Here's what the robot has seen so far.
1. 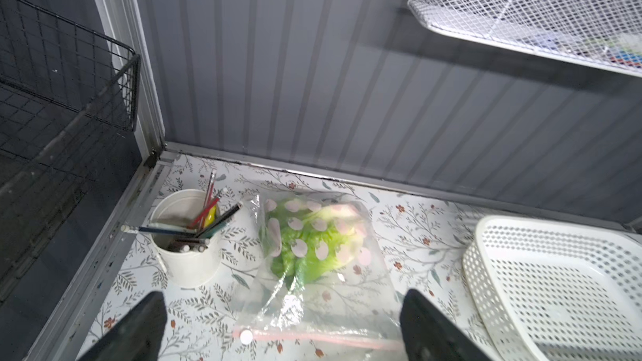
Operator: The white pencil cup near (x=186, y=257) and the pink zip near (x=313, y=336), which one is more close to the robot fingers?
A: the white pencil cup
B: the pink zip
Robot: A
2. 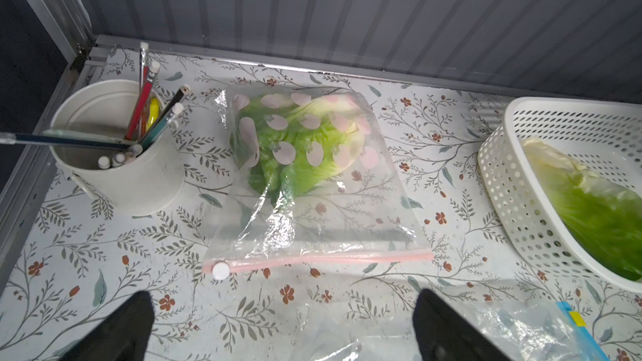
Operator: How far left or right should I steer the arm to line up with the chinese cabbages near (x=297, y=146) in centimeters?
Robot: 1.7 centimeters to the right
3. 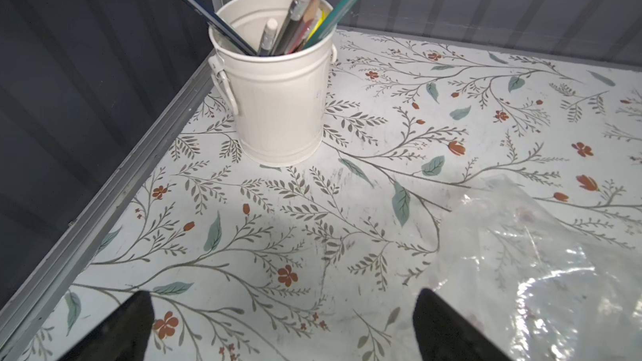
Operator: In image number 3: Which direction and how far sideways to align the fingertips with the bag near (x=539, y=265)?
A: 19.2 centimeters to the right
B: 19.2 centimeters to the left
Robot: A
